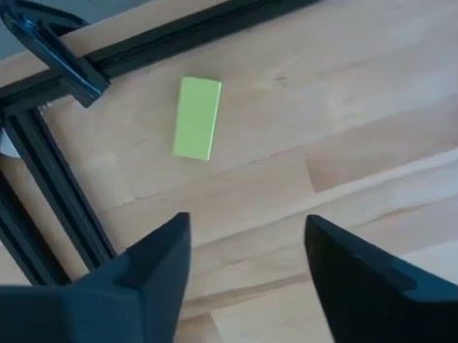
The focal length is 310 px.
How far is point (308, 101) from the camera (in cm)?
24.2
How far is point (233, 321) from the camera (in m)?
0.32
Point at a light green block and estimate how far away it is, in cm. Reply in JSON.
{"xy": [197, 117], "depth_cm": 23.2}
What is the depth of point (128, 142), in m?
0.25
